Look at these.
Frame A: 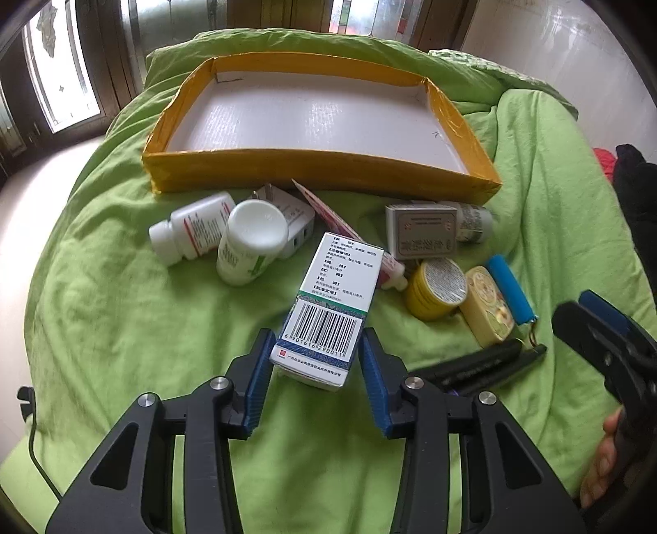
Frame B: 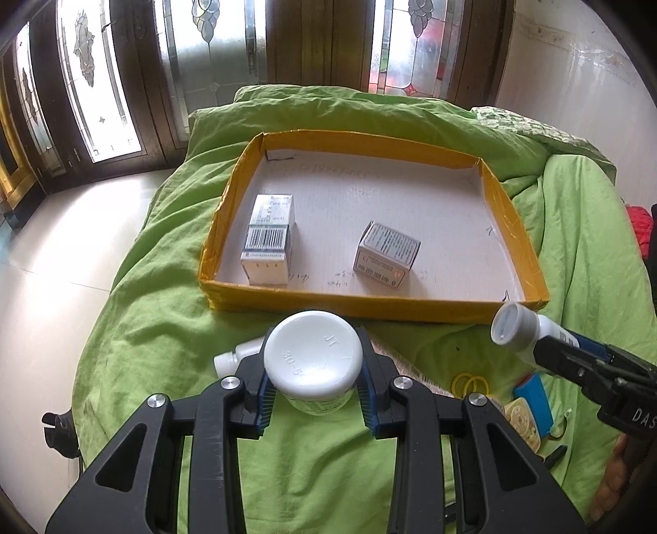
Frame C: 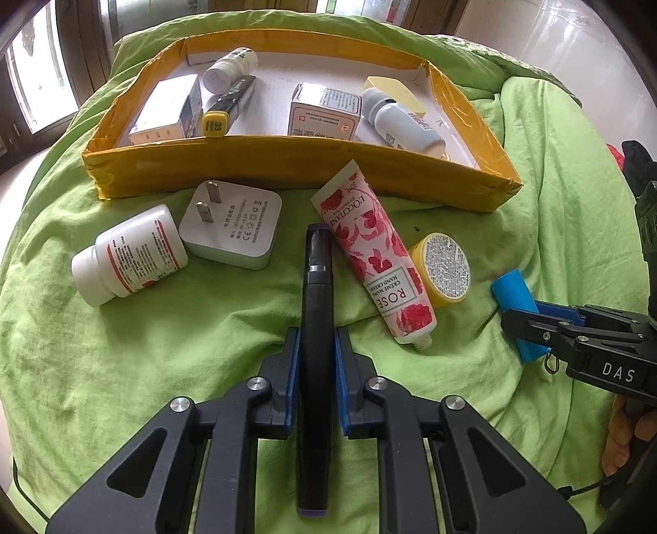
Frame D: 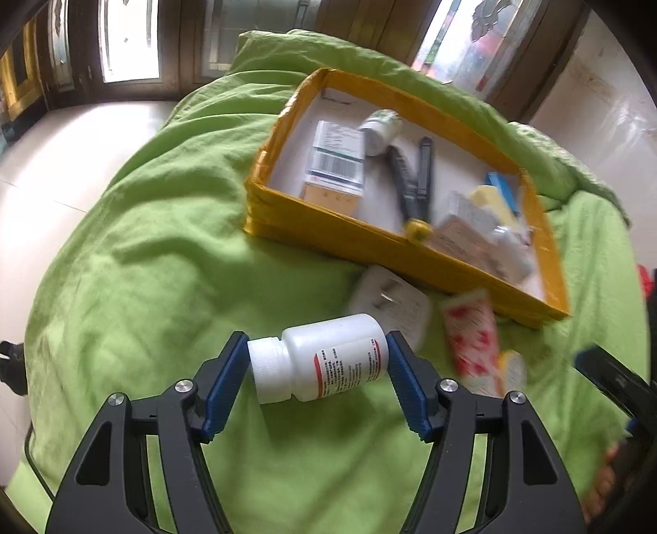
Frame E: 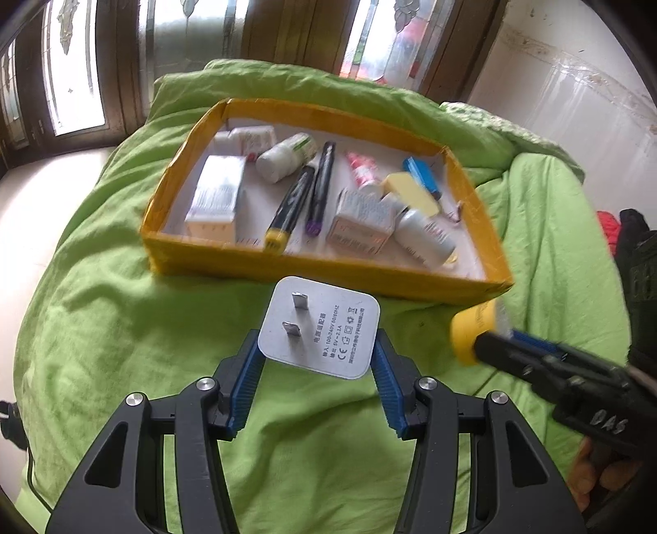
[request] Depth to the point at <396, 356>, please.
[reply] 93 millimeters.
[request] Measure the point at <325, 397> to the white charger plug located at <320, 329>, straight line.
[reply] 66 millimeters.
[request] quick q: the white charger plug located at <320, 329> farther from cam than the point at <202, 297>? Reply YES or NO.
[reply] NO.
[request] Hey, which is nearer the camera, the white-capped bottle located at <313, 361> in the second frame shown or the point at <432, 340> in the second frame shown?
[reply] The white-capped bottle located at <313, 361> in the second frame shown.
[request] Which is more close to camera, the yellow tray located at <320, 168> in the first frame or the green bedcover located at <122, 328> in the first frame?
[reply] The green bedcover.
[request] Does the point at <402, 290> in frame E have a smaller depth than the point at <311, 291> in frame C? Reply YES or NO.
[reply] NO.
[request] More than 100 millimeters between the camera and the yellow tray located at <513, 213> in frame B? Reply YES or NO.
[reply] YES.
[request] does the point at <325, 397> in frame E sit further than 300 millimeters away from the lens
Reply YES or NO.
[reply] NO.
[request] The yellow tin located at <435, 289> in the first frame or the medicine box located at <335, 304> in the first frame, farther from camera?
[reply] The yellow tin.
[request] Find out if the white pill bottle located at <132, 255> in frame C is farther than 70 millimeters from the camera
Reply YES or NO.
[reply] YES.
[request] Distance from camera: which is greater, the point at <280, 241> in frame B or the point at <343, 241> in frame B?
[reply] The point at <343, 241> in frame B.
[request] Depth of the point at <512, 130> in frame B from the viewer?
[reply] 320 millimeters.
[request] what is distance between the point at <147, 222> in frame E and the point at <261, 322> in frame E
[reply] 103 millimeters.
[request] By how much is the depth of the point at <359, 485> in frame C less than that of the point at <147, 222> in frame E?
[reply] 54 millimeters.
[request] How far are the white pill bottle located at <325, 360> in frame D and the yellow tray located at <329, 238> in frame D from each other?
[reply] 68 millimeters.
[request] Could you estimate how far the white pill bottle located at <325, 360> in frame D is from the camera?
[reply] 96 millimeters.
